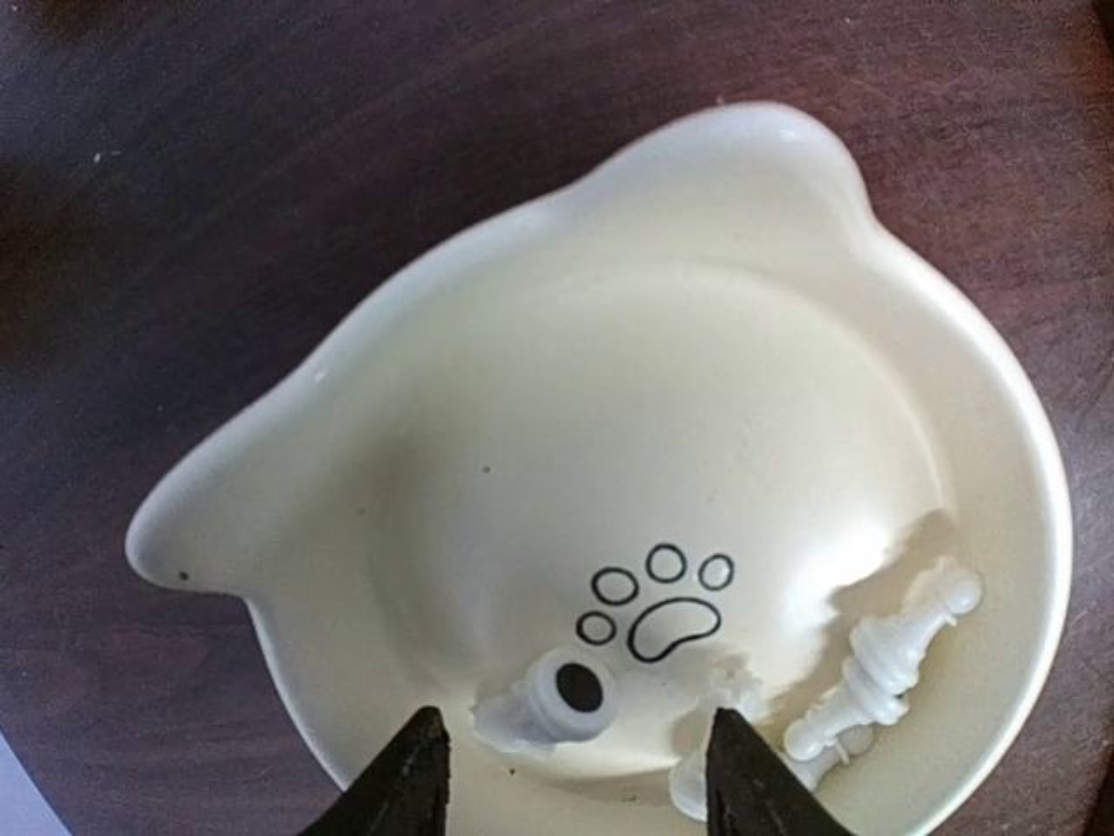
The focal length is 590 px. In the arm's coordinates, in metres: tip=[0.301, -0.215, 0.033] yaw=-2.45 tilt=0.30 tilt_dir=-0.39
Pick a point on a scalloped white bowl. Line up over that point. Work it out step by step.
Scalloped white bowl: at (686, 352)
Where the gripper would land: (580, 736)
Gap right in the picture ≈ 0.015 m
Gap up in the picture ≈ 0.065 m
Picture right, in the arm's axes = (cos(yaw), sin(yaw)) = (cos(-2.45), sin(-2.45)) = (-0.770, -0.638)
Picture up, in the arm's axes = (-sin(yaw), cos(yaw)) = (0.638, -0.770)
Move = gap right × picture right + gap up × picture up = 0.015 × (-0.770, -0.638) + 0.065 × (0.638, -0.770) = (0.030, -0.060) m
Goal = tip + move = (0.301, -0.215) + (0.030, -0.060) = (0.331, -0.275) m
Distance to move = √(0.030² + (-0.060)²) = 0.067 m
Already lined up (within 0.02 m)? 0.067 ≥ 0.02, so no
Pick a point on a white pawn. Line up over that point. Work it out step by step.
White pawn: at (888, 645)
Where the gripper would land: (580, 736)
Gap right in the picture ≈ 0.052 m
Gap up in the picture ≈ 0.019 m
Picture right, in the arm's axes = (cos(yaw), sin(yaw)) = (cos(-2.45), sin(-2.45)) = (-0.770, -0.638)
Picture up, in the arm's axes = (-sin(yaw), cos(yaw)) = (0.638, -0.770)
Move = gap right × picture right + gap up × picture up = 0.052 × (-0.770, -0.638) + 0.019 × (0.638, -0.770) = (-0.028, -0.048) m
Goal = tip + move = (0.301, -0.215) + (-0.028, -0.048) = (0.273, -0.263) m
Distance to move = √((-0.028)² + (-0.048)²) = 0.056 m
Already lined up (within 0.02 m)? 0.056 ≥ 0.02, so no
